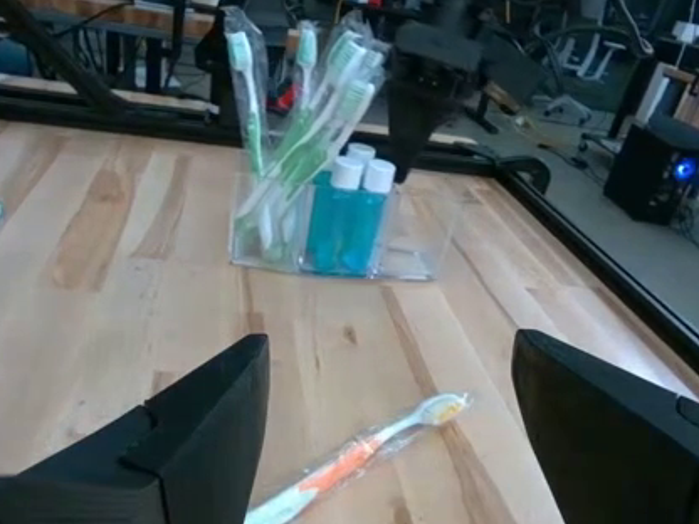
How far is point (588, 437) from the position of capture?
0.085m

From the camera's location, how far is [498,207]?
26.37 inches

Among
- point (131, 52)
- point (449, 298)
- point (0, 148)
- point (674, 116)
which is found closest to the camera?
point (449, 298)

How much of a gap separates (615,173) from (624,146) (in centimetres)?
16.8

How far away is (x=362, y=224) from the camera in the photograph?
439mm

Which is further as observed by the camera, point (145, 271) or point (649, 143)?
point (649, 143)

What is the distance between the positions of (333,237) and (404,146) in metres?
0.094

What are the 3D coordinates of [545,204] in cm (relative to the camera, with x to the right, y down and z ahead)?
(23.8, -7.0, 66.6)

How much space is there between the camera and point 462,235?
574mm

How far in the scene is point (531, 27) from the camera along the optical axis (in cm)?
42.7

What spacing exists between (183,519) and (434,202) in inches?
23.46

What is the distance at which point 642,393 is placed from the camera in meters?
0.079

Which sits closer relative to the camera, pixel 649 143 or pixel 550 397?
pixel 550 397

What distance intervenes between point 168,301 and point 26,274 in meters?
0.100

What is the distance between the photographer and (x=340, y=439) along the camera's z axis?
30.4cm

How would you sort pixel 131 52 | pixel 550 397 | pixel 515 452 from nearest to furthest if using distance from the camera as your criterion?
pixel 550 397
pixel 515 452
pixel 131 52

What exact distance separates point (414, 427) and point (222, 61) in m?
0.482

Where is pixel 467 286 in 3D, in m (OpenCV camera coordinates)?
(0.104, 0.021, 0.481)

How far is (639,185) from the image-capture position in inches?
127.20

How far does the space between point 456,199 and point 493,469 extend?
1.354 feet

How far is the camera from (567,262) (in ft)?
1.844

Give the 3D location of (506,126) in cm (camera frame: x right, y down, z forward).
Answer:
(133.5, -115.0, 466.9)

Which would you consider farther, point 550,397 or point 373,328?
point 373,328
